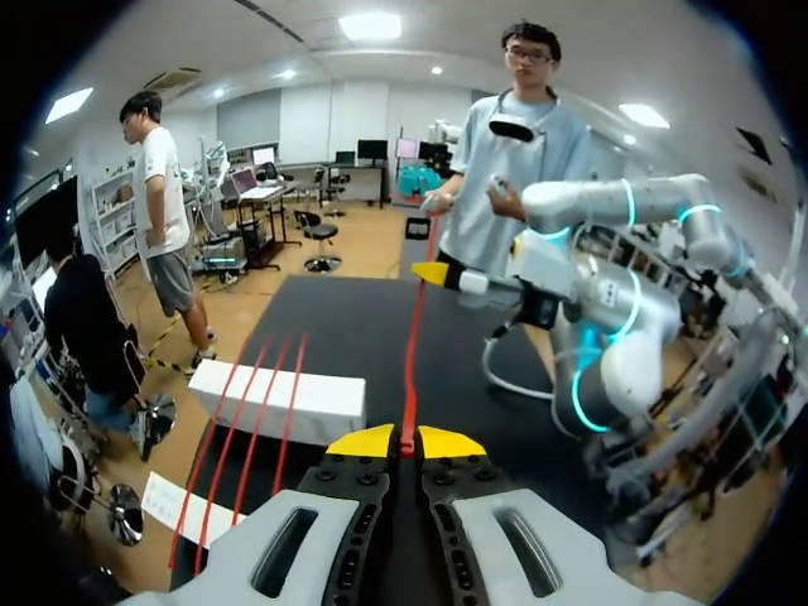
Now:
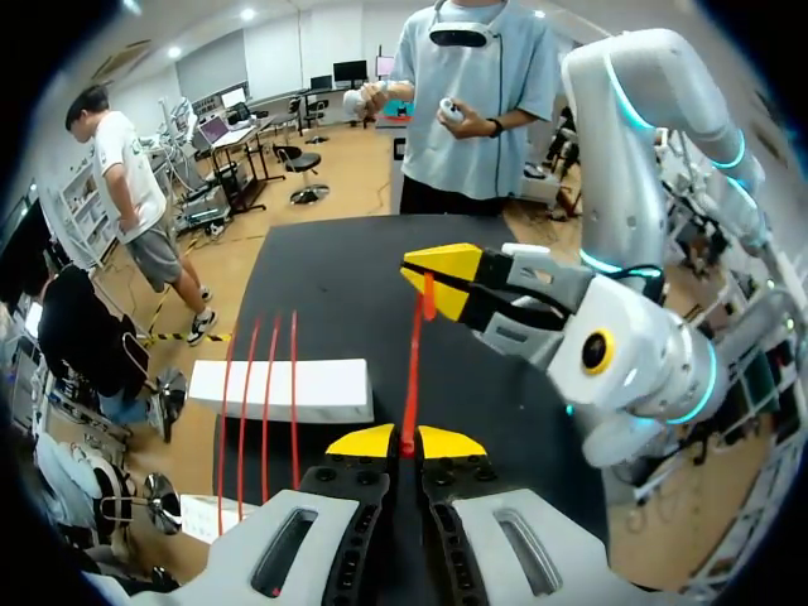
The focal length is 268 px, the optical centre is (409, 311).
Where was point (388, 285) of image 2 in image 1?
[389, 335]
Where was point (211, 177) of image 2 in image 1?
[233, 227]
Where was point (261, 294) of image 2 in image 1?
[273, 328]
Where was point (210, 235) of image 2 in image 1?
[223, 282]
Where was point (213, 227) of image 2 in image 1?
[228, 276]
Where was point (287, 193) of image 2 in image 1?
[301, 259]
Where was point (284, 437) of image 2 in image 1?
[272, 452]
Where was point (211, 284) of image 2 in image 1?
[217, 328]
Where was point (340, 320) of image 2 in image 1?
[343, 359]
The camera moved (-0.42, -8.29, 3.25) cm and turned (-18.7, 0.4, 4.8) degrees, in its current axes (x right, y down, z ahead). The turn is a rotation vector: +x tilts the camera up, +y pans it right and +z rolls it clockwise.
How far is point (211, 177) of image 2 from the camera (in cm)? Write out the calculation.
In image 1: (233, 227)
Lens distortion: too large to triangulate
Estimated depth ≈ 197.0 cm
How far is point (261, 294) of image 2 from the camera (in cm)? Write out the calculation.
In image 1: (273, 328)
Lens distortion: too large to triangulate
Estimated depth ≈ 53.1 cm
